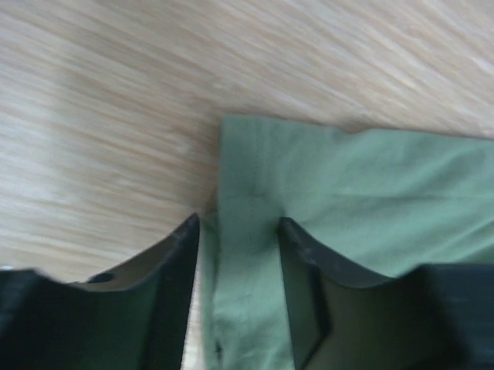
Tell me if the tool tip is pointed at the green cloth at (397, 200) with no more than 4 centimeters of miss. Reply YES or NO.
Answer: NO.
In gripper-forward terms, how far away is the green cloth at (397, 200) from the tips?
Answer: About 2.2 centimeters, forward only.
